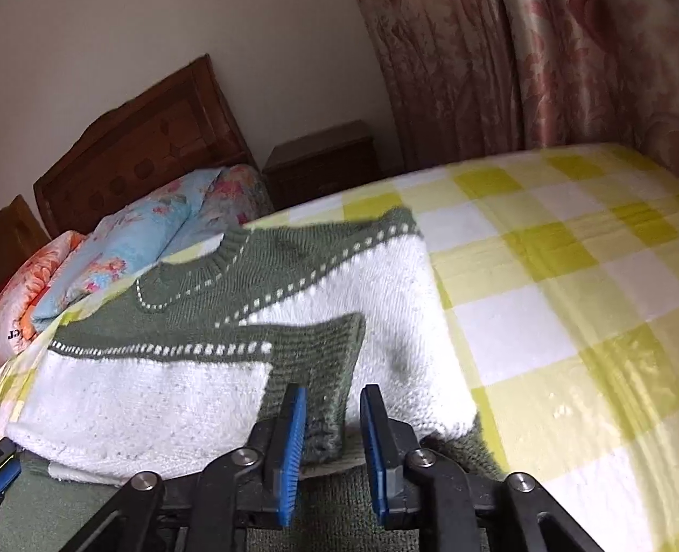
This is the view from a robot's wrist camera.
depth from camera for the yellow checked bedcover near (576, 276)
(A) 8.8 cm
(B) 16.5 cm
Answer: B
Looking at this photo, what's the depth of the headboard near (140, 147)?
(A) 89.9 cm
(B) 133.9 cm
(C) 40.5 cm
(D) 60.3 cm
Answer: B
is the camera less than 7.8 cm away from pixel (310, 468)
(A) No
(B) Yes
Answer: A
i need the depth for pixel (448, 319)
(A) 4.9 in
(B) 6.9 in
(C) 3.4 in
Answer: B
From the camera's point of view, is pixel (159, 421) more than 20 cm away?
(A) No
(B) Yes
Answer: A
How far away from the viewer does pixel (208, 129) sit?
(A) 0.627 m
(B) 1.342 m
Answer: B
